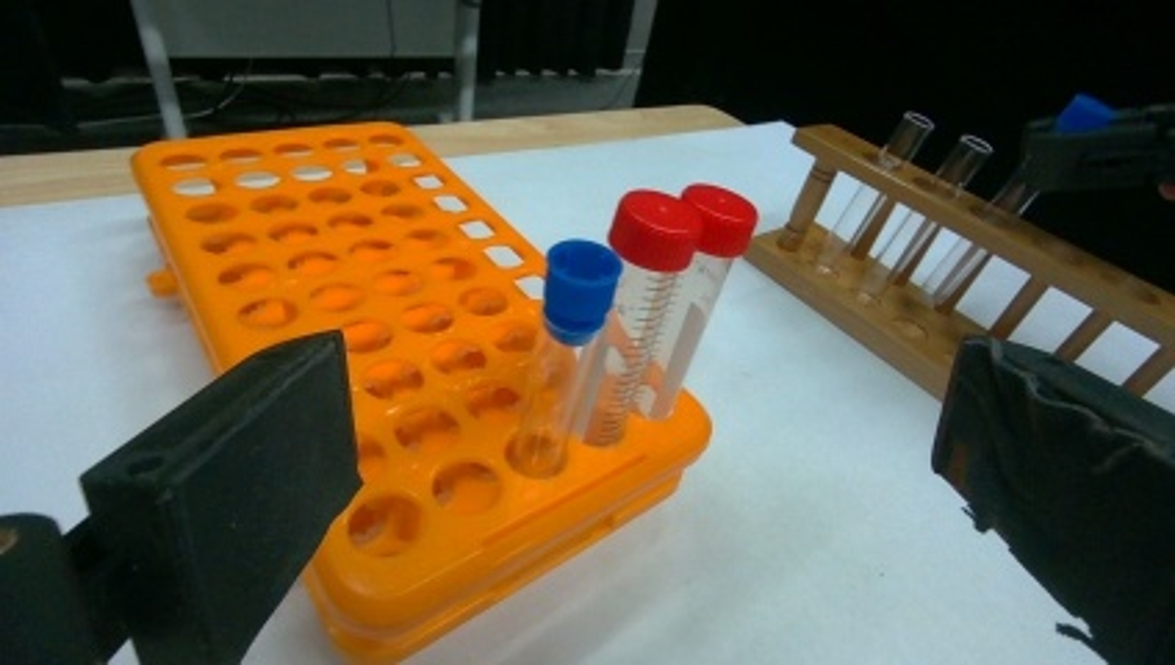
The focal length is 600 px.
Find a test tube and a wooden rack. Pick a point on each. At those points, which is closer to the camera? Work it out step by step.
Test tube: pixel (580, 261), depth ≈ 13.0 cm
Wooden rack: pixel (913, 331), depth ≈ 32.8 cm
Depths: 13.0 < 32.8
Answer: test tube
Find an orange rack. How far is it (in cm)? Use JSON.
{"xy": [325, 231], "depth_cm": 23.5}
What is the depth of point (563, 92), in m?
2.33
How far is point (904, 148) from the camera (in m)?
0.30
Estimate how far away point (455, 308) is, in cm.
21.4
